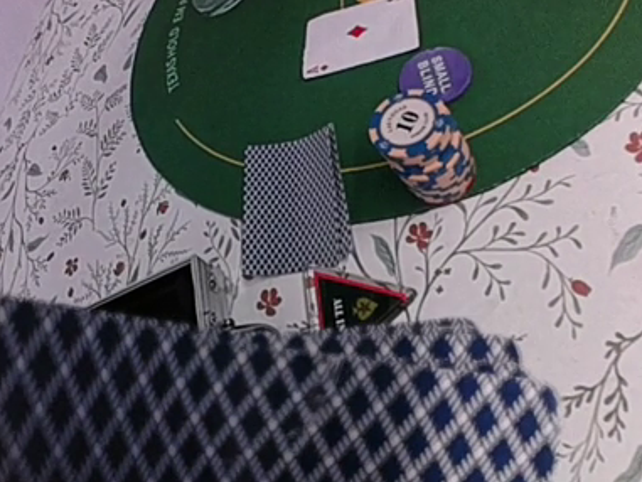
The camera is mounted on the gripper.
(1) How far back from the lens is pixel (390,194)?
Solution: 0.326m
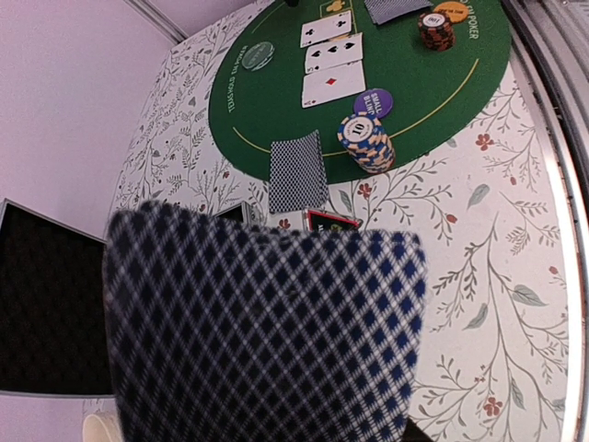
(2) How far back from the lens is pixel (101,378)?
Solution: 0.297m
